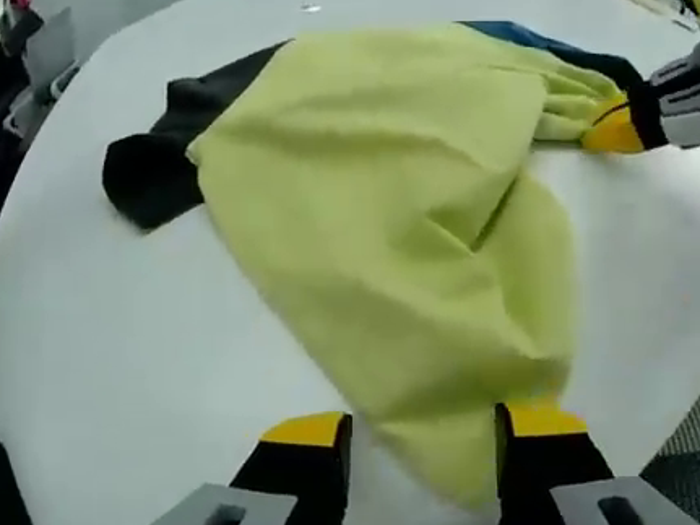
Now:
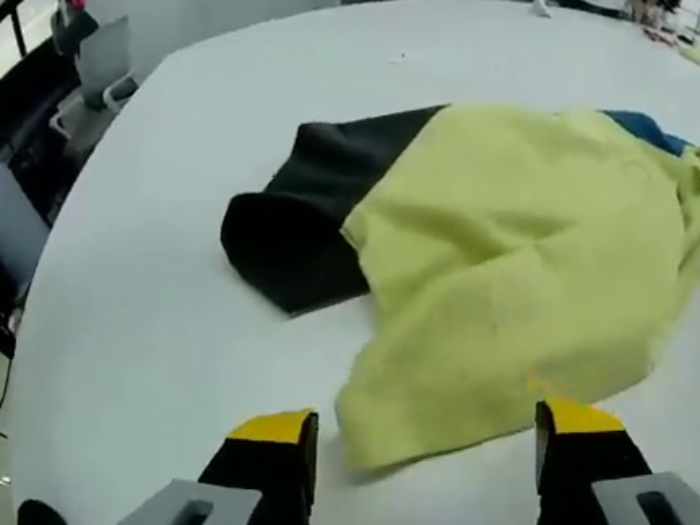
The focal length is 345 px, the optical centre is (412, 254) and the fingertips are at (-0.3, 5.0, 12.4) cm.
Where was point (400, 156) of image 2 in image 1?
[244, 91]
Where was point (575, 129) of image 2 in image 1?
[424, 39]
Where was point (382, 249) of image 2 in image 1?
[214, 164]
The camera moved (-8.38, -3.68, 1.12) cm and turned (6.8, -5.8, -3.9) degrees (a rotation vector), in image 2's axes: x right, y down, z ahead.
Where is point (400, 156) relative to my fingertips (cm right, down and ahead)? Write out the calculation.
Same point in image 1: (244, 91)
Lens distortion: too large to triangulate
Depth by eye ≈ 23.7 cm
Right of the camera ≈ -0.9 cm
Down from the camera ≈ -6.9 cm
From the fingertips = (right, down, depth) - fingertips = (-0.9, -6.9, 23.7) - (-0.3, 5.0, 12.4) = (-0.6, -11.9, 11.3) cm
If I closed now, would that point be between the fingertips? no
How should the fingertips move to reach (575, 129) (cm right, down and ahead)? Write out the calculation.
Same point in image 1: (424, 39)
Lens distortion: too large to triangulate
Depth by eye ≈ 27.1 cm
Right of the camera ≈ 14.7 cm
Down from the camera ≈ -11.3 cm
From the fingertips = (right, down, depth) - fingertips = (14.7, -11.3, 27.1) - (-0.3, 5.0, 12.4) = (15.0, -16.3, 14.7) cm
If I closed now, would that point be between the fingertips? no
